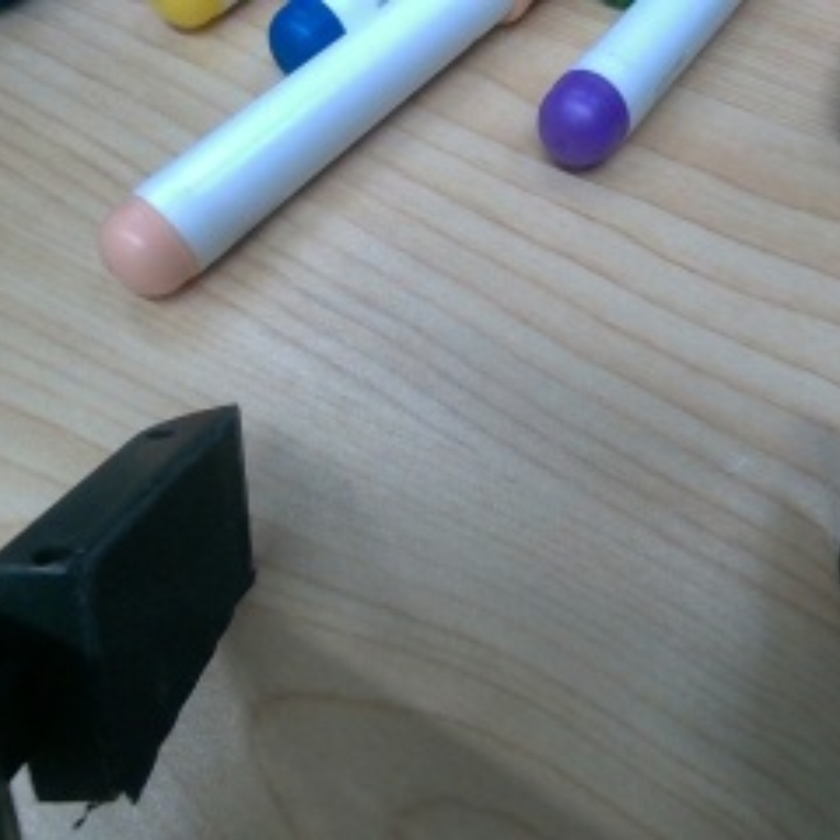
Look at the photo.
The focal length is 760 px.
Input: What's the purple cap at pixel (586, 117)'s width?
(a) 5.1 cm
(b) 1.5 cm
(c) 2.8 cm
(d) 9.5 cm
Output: b
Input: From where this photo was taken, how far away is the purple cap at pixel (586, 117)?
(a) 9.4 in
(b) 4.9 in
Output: b
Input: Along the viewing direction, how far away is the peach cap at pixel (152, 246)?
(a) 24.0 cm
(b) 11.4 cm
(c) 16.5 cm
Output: b
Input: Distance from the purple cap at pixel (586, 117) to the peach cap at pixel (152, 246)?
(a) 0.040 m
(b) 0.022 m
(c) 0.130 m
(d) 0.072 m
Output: d
